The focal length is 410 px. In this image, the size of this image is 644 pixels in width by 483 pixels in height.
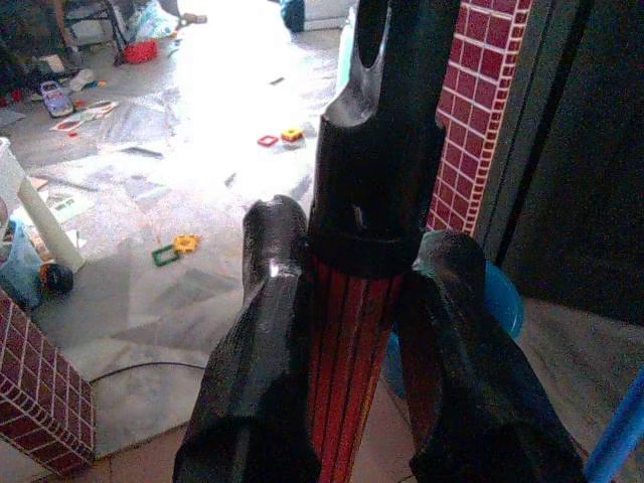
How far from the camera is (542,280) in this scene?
0.941 meters

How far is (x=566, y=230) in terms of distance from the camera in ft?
2.803

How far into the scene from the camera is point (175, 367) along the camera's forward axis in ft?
2.969

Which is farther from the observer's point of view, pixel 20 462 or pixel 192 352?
pixel 192 352

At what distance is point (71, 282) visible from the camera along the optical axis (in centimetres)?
106.7

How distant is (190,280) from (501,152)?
2.636 feet

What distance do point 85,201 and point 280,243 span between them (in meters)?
1.510

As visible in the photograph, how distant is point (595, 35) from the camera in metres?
0.642

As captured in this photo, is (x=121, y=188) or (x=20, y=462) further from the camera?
(x=121, y=188)

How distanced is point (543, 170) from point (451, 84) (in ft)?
0.816

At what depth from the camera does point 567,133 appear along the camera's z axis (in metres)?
0.741

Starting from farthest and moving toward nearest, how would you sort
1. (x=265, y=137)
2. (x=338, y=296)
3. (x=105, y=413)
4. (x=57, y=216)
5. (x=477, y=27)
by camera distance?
(x=265, y=137) → (x=57, y=216) → (x=105, y=413) → (x=477, y=27) → (x=338, y=296)

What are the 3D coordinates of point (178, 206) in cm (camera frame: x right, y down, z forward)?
(-47.2, -11.5, 131.6)

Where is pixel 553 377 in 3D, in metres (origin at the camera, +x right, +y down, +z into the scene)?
(0.471, 0.279, 0.838)

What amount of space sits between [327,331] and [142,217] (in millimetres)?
1329

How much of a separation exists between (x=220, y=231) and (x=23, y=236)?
50.0cm

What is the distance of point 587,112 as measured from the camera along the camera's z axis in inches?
27.95

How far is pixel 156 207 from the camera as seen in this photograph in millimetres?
1317

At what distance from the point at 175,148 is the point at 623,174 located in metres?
1.430

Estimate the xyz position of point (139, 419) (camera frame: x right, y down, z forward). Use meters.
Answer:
(-0.378, 0.359, 0.828)

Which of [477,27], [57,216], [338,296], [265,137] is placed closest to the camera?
[338,296]

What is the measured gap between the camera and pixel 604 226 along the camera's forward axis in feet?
2.688

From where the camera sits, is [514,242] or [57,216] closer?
[514,242]
